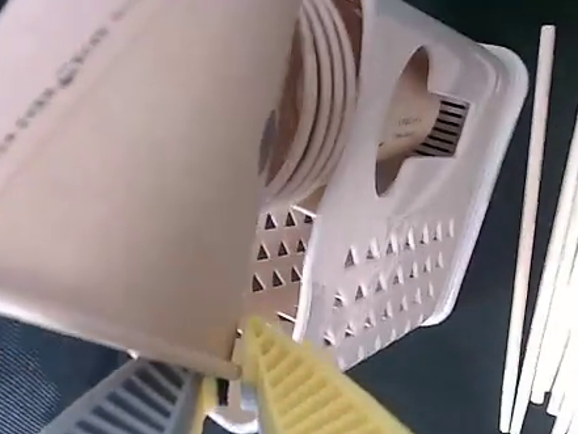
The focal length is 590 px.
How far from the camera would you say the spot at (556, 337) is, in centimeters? 28.1 centimeters
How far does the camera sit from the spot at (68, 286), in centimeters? 9.1 centimeters
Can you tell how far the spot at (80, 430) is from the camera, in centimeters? 8.9 centimeters
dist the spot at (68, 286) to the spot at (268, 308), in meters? 0.185 meters
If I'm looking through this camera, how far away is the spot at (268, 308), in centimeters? 27.1 centimeters
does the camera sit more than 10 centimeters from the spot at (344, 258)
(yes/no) Yes
